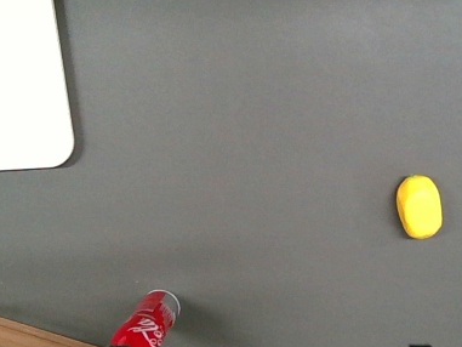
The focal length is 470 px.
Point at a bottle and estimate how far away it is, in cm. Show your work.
Position in the image: (144, 333)
Endpoints: (132, 316), (162, 340)
Size in the image = sqrt((162 - 132)^2 + (340 - 316)^2) = 38 px
Actual size ≈ 4.7 cm
Distance from the camera = focal length * actual size / size in the image = 470 * 4.7 / 38 = 58.1 cm
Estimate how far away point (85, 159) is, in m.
0.600
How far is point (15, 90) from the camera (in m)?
0.580
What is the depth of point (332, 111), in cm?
58.7
